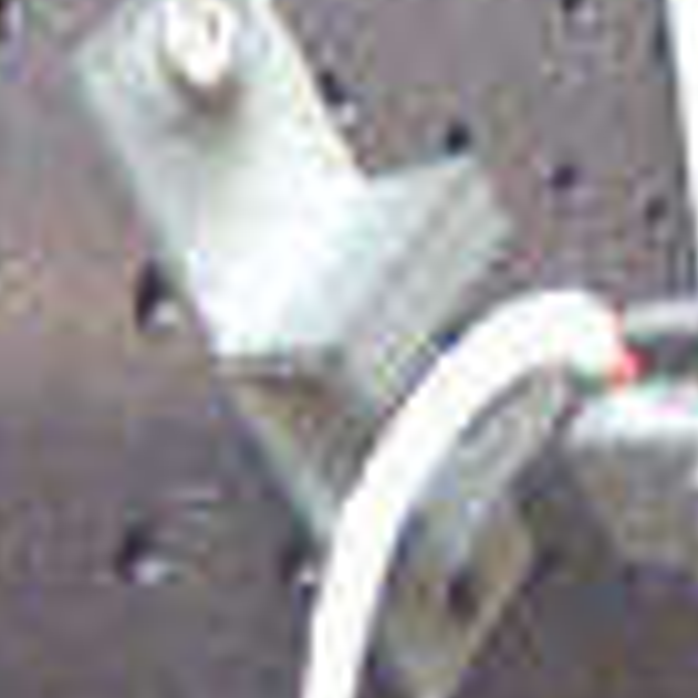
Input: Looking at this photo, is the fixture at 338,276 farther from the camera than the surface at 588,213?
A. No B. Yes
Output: A
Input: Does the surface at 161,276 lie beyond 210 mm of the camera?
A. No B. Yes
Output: A
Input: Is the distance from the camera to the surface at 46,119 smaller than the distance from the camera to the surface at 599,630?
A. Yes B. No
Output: A
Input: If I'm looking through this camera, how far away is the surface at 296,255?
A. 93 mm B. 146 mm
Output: B
